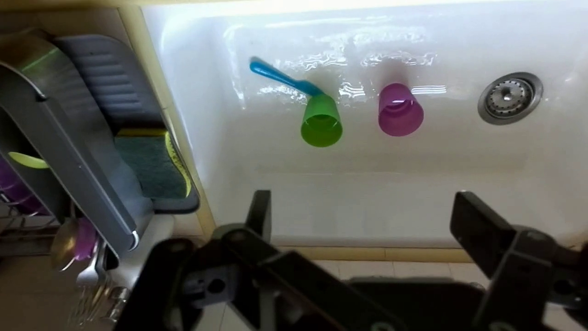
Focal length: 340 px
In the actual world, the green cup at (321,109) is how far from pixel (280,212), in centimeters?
26.6 cm.
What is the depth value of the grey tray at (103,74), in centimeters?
42.4 cm.
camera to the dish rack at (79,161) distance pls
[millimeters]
389 mm.
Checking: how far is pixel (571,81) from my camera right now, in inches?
23.5 in.
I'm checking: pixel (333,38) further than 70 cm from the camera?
No.
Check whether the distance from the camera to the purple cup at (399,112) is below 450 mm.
No.
